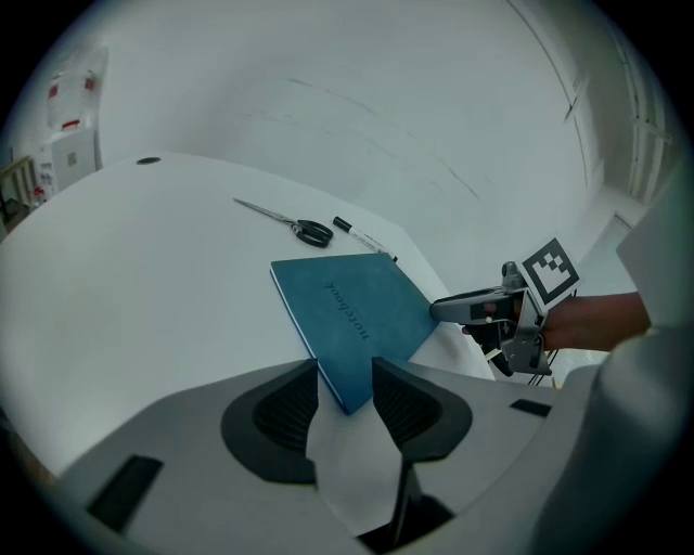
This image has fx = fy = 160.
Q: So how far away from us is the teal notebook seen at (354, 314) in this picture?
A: 146 mm
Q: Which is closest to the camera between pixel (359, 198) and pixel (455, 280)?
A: pixel (359, 198)
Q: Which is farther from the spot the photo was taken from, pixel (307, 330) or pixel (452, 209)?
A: pixel (452, 209)
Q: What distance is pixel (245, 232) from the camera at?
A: 189 mm
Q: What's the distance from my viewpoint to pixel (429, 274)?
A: 368 mm
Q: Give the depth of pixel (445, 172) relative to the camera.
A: 591 mm
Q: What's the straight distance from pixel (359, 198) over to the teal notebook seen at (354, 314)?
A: 627 mm
